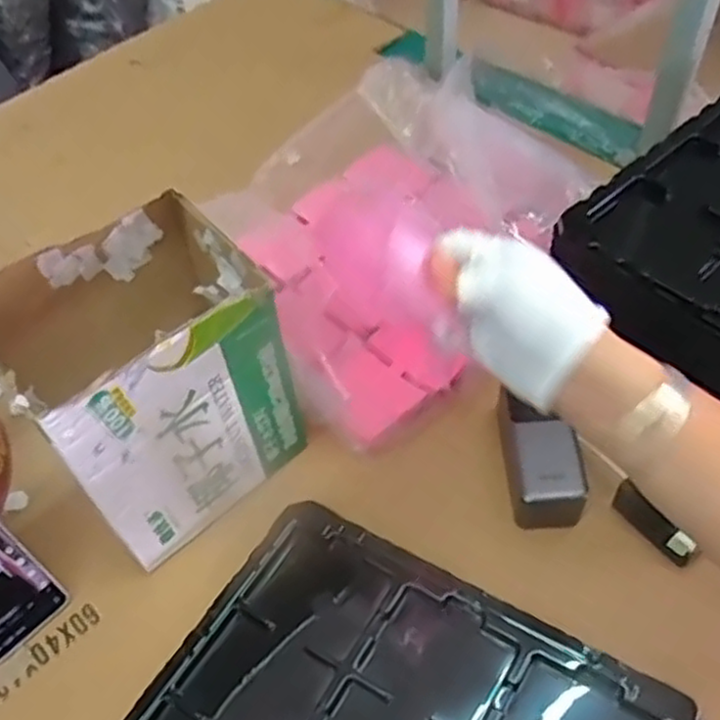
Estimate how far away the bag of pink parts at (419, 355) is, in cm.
69.8
